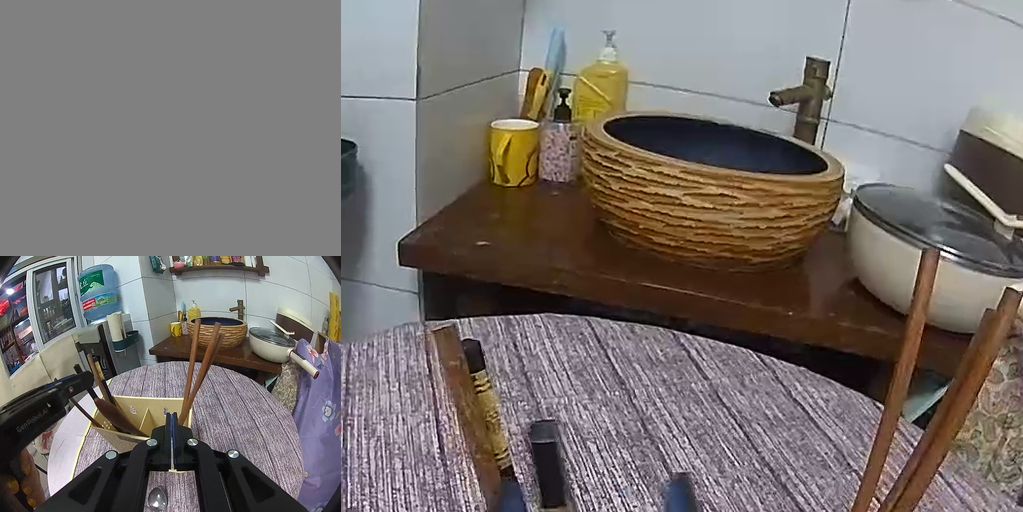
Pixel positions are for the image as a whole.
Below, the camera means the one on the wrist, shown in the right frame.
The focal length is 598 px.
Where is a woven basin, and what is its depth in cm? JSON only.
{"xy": [711, 192], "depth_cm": 68.8}
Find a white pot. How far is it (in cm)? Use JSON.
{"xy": [963, 299], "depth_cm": 63.6}
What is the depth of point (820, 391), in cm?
57.0
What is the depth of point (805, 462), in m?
0.474
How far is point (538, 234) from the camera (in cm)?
83.4
